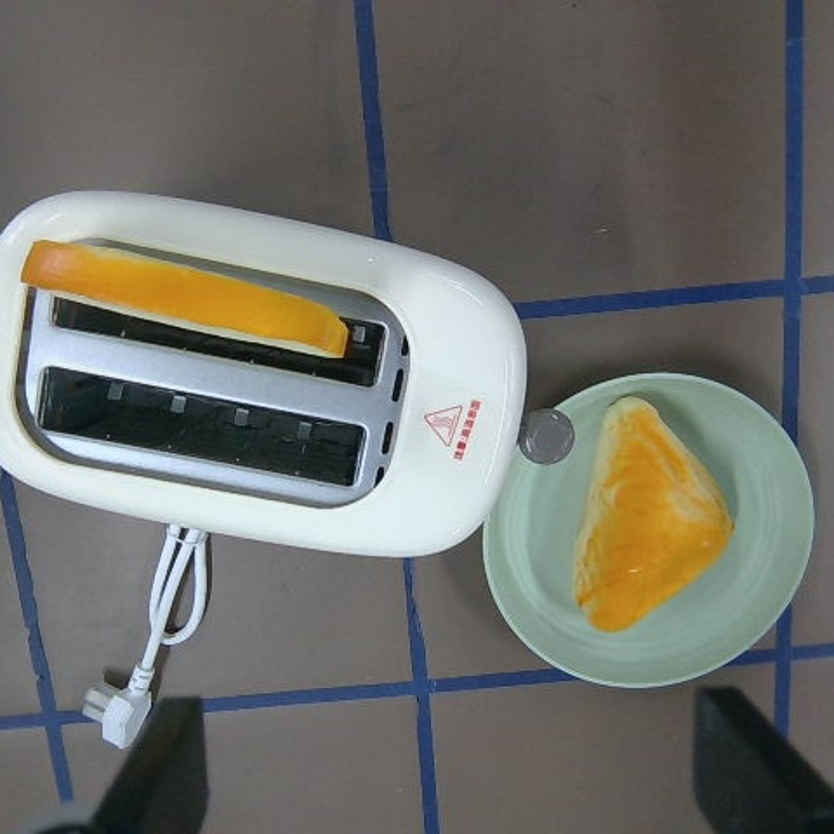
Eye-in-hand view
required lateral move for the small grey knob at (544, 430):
right
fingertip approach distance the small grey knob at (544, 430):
0.189 meters
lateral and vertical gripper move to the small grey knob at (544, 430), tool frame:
0.056 meters right, 0.032 meters up
